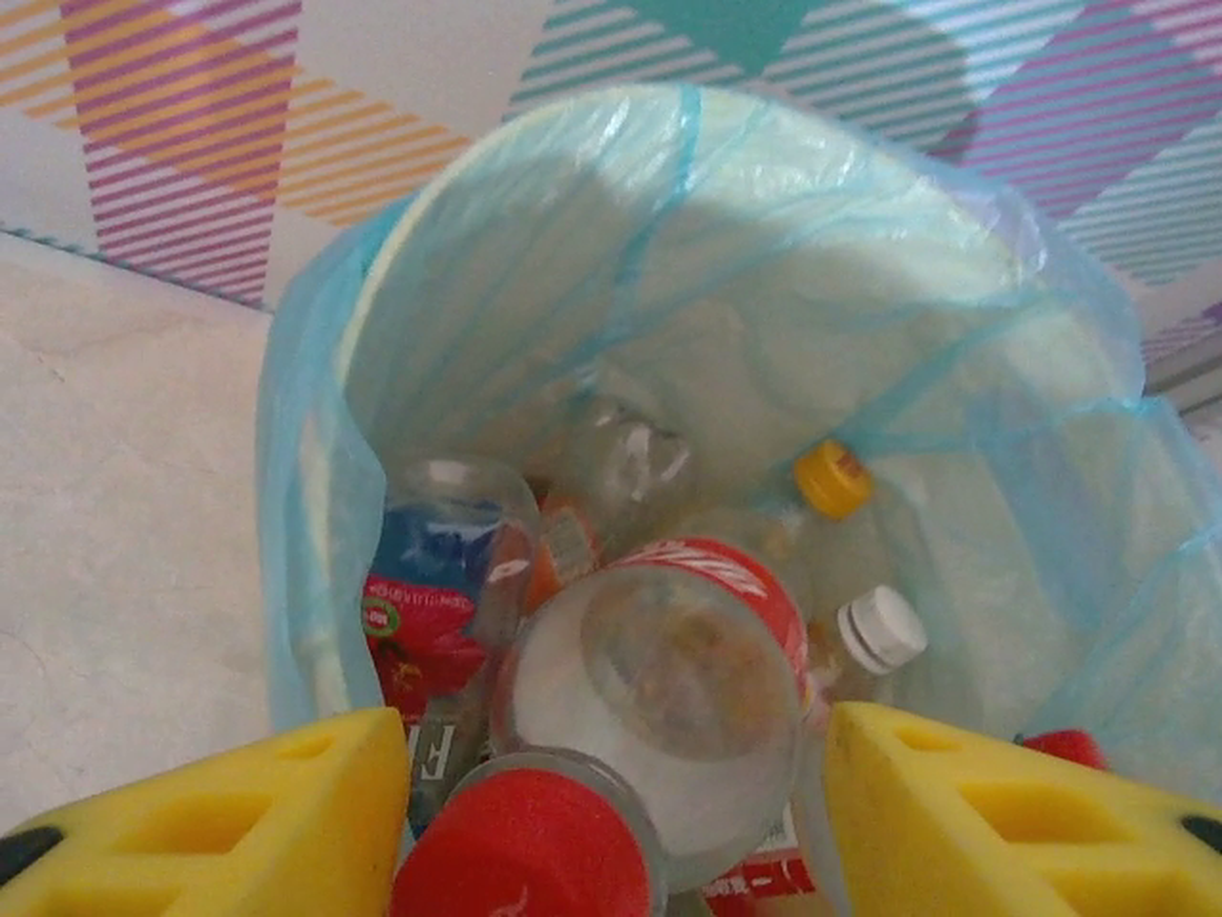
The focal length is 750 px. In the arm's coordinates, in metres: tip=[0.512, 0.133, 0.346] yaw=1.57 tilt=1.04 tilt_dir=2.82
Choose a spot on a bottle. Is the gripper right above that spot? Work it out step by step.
Bottle: at (447, 577)
Where the gripper would land: (287, 834)
Gap right in the picture ≈ 0.008 m
Gap up in the picture ≈ 0.060 m
Picture right, in the arm's axes = (cos(yaw), sin(yaw)) = (cos(1.57), sin(1.57)) = (0.001, 1.000)
Picture up, in the arm's axes = (-sin(yaw), cos(yaw)) = (-1.000, 0.001)
Move = gap right · picture right + gap up · picture up = 0.008 · (0.001, 1.000) + 0.060 · (-1.000, 0.001) = (-0.060, 0.008) m
Target = tip + move = (0.512, 0.133) + (-0.060, 0.008) = (0.452, 0.141) m
Distance to move = √((-0.060)² + 0.008²) = 0.061 m
Lined up (within 0.02 m)? 0.061 ≥ 0.02, so no
